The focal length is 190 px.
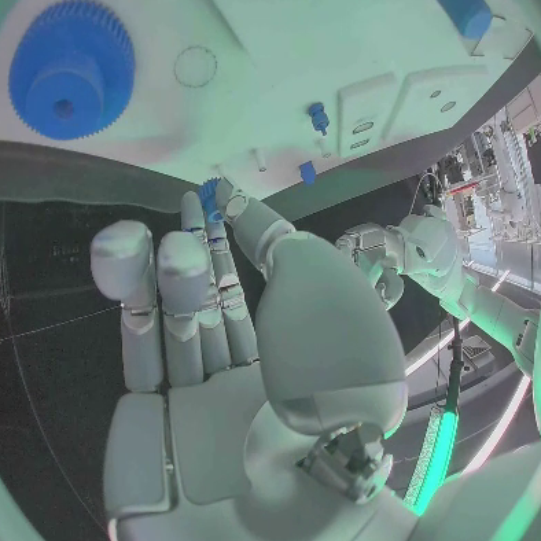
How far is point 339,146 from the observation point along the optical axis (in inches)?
8.08

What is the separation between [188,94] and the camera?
0.086m

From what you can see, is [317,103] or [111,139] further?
[317,103]

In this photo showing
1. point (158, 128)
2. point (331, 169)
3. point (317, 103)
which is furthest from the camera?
point (331, 169)

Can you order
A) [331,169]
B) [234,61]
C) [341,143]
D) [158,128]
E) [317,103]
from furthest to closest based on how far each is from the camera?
[331,169], [341,143], [317,103], [158,128], [234,61]

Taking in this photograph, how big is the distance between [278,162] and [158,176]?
143 millimetres

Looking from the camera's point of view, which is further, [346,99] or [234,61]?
[346,99]

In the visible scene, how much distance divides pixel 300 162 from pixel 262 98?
5.35 inches

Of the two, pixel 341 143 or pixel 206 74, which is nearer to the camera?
pixel 206 74

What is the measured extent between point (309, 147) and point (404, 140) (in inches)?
6.79

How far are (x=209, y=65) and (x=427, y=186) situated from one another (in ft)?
2.810

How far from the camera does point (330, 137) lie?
0.623 feet

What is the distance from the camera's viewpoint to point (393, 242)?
9.27 inches

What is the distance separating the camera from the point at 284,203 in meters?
0.432

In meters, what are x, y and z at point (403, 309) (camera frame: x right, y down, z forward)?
(0.970, 0.243, 1.154)

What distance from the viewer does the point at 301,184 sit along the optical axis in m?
0.326

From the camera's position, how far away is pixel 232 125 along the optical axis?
130 millimetres

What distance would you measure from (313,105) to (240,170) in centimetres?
11.0

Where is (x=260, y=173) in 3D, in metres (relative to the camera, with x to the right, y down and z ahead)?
(-0.014, -0.104, 0.235)

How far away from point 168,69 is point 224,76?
0.034 metres

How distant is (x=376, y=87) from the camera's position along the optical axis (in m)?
0.109

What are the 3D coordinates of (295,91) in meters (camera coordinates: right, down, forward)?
(0.020, -0.106, 0.111)

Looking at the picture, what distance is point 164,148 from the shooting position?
0.408 ft
